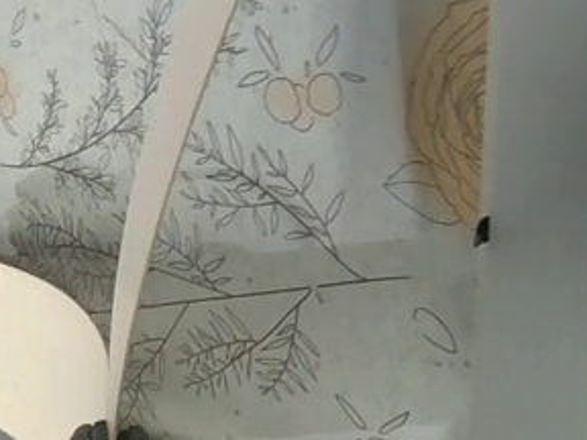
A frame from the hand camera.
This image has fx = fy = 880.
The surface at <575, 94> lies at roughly 0.12m from the camera.
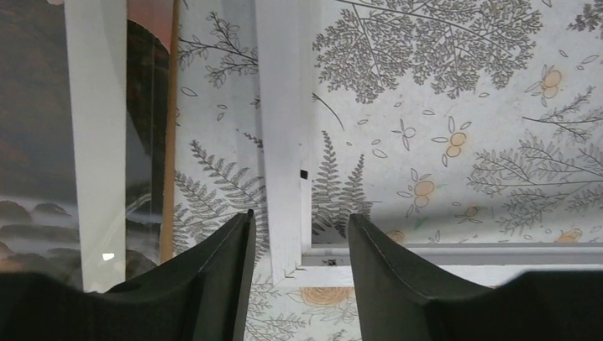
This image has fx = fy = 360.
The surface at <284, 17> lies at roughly 0.16m from the camera.
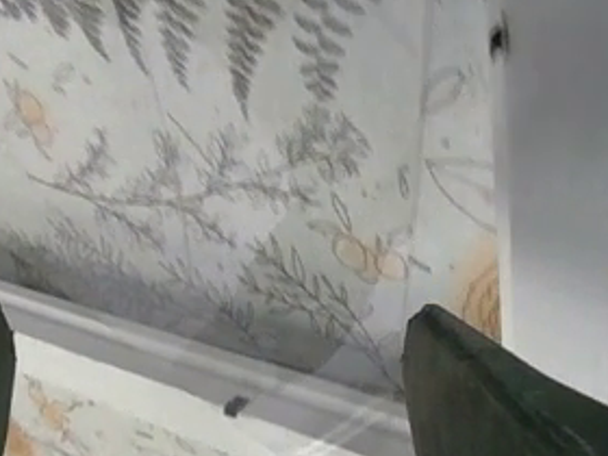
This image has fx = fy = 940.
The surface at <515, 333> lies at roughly 0.18m from the camera.
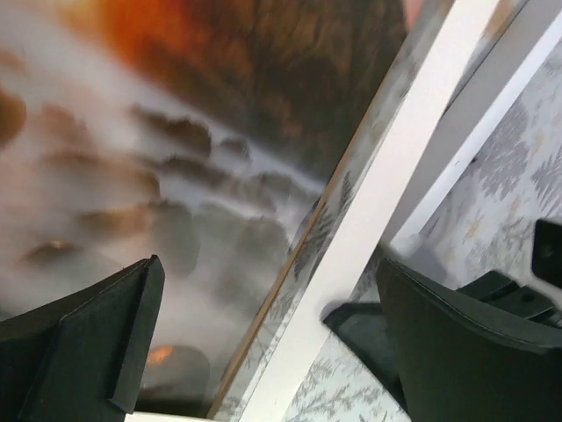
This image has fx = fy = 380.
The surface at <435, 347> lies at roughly 0.10m from the camera.
